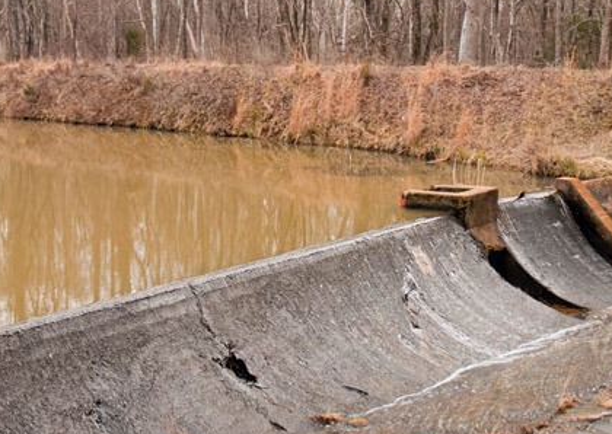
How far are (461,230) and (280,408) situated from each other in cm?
455

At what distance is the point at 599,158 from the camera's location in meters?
16.4

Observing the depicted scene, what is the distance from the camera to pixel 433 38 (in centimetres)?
2492

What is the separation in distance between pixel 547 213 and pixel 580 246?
0.62 meters

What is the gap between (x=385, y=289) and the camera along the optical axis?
8877 millimetres

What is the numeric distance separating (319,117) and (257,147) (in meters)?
1.81

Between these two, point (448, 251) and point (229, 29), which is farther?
point (229, 29)

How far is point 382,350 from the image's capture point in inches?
318

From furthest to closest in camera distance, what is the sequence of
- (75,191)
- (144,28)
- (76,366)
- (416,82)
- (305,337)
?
(144,28)
(416,82)
(75,191)
(305,337)
(76,366)

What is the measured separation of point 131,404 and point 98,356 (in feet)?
1.18

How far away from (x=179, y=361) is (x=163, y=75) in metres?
22.0

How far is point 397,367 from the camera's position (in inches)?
312

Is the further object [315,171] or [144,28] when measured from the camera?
[144,28]

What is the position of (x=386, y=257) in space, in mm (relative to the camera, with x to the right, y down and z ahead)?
(772, 380, 9218)

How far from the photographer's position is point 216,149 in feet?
72.1

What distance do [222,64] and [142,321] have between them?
68.7ft

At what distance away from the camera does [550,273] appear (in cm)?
1110

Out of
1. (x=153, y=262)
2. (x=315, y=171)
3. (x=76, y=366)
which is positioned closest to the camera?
(x=76, y=366)

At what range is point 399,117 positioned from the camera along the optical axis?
71.4 ft

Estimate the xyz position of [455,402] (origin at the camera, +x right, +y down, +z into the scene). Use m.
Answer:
(1.14, 1.41, 7.34)

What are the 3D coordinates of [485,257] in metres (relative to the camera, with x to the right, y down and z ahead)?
(2.01, 0.45, 10.72)

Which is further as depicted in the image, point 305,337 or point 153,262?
point 153,262

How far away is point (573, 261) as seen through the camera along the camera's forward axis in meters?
11.6
